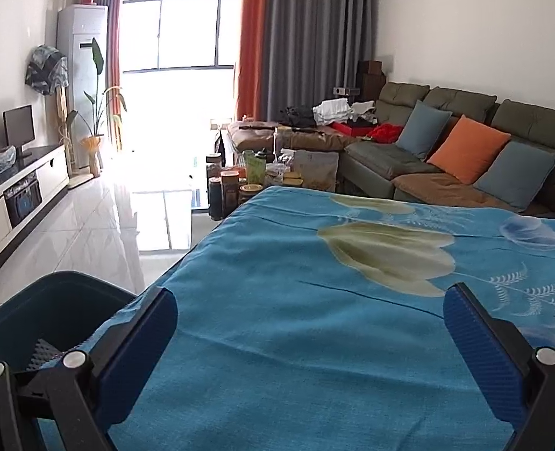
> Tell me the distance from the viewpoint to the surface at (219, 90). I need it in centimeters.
approximately 354 cm
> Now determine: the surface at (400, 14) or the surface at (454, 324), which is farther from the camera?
the surface at (400, 14)
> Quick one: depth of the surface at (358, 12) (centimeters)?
approximately 302 cm
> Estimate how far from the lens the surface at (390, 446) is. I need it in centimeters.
approximately 13 cm
